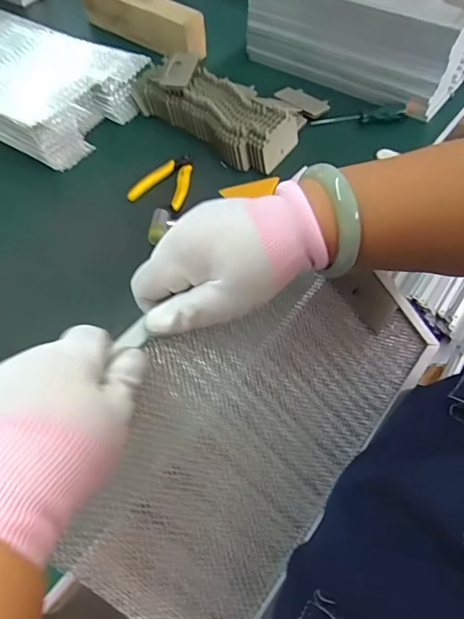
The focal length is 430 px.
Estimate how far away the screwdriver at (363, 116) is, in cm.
65.6
